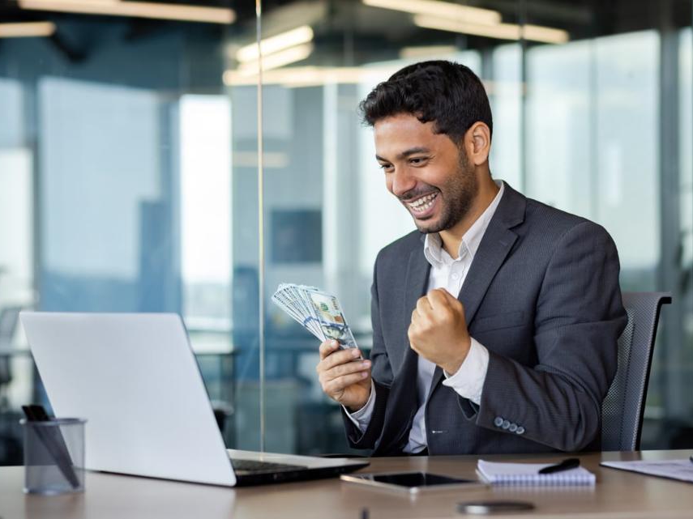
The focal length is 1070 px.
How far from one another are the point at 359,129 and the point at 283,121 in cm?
35

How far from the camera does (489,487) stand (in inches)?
63.3

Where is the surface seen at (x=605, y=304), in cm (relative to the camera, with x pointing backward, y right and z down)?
(-223, 54, 9)

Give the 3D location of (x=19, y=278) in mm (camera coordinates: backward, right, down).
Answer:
(-4764, -1462, 83)

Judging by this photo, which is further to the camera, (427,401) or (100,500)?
(427,401)

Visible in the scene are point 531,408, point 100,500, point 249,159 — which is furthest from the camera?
point 249,159

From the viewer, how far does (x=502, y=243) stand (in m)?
2.34

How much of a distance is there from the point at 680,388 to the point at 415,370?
2993 millimetres

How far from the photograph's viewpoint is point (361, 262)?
15.8 ft

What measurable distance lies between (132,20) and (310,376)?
177cm

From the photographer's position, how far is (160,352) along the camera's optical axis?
159 cm

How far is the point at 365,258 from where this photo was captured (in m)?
4.82

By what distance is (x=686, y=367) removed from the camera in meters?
4.99

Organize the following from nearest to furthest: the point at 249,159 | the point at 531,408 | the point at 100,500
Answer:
the point at 100,500, the point at 531,408, the point at 249,159

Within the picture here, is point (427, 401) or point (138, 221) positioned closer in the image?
point (427, 401)

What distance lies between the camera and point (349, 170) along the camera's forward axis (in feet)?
15.7

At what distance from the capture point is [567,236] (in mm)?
2274

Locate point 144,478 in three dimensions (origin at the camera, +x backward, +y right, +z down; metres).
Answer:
(-1.77, -0.33, 0.36)

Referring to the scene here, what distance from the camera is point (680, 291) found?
16.3 feet

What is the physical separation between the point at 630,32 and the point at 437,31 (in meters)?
0.91

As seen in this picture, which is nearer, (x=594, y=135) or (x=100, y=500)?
(x=100, y=500)

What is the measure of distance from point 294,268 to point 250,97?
0.78 metres

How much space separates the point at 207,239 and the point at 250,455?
9.15ft
